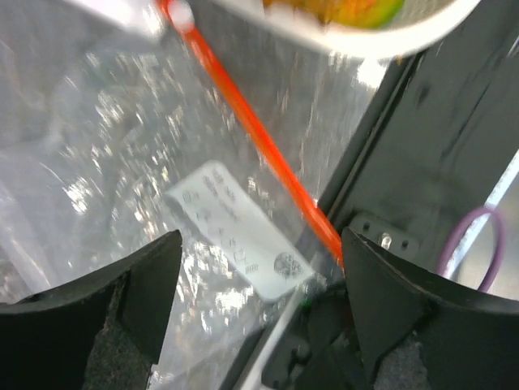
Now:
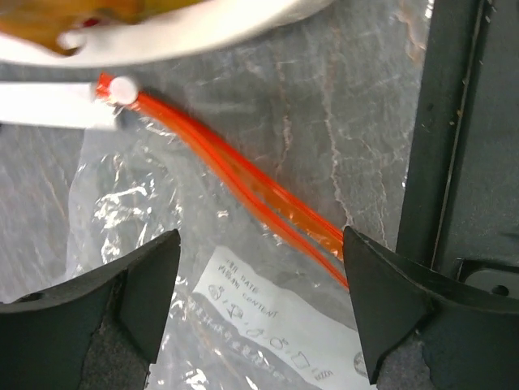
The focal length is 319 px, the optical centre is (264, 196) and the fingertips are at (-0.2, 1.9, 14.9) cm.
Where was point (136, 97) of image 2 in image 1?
[191, 29]
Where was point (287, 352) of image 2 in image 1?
[232, 249]
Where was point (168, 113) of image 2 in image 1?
[209, 48]
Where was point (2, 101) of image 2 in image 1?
out of view
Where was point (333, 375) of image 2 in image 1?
[258, 268]
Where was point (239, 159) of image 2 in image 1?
[248, 105]
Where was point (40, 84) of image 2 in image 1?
out of view
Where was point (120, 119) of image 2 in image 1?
[163, 35]
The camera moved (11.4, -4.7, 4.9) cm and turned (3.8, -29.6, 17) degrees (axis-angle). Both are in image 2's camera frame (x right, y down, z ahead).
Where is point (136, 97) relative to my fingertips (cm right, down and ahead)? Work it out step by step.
Match in image 1: (191, 29)
Lens distortion: small
Corrected for the turn = (191, 29) rotated by (-3.8, 29.6, -17) degrees = (315, 61)
Disparity in x = 315 − 136 = 179 px
Pixels from centre = 315 − 264 = 51 px
Depth = (focal length × move right − pixels from centre × move ahead) / disparity = (319 × 11.4 − 51 × 4.9) / 179 = (3636.6 − 249.9) / 179 = 3386.7 / 179 = 18.9 cm
Right of the camera = (x − centre x) × depth / focal length = (136 − 264) × 18.9 / 319 = -7.6 cm
Down from the camera = (y − centre y) × depth / focal length = (97 − 196) × 18.9 / 319 = -5.9 cm
From the fingertips = (right, down, depth) − fingertips = (-7.6, -5.9, 18.9) − (-0.2, 1.9, 14.9) = (-7.4, -7.8, 4.0) cm
If I closed now, would that point be between the fingertips? no
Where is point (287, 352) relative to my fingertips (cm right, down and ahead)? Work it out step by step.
Match in image 1: (232, 249)
Lens distortion: small
Corrected for the turn = (232, 249) rotated by (-3.8, 29.6, -17) degrees = (427, 259)
Disparity in x = 427 − 287 = 140 px
Pixels from centre = 427 − 264 = 163 px
Depth = (focal length × move right − pixels from centre × move ahead) / disparity = (319 × 11.4 − 163 × 4.9) / 140 = (3636.6 − 798.7) / 140 = 2837.9 / 140 = 20.3 cm
Right of the camera = (x − centre x) × depth / focal length = (287 − 264) × 20.3 / 319 = 1.5 cm
Down from the camera = (y − centre y) × depth / focal length = (352 − 196) × 20.3 / 319 = 9.9 cm
From the fingertips = (right, down, depth) − fingertips = (1.5, 9.9, 20.3) − (-0.2, 1.9, 14.9) = (1.7, 8.0, 5.4) cm
If I closed now, would that point be between the fingertips? no
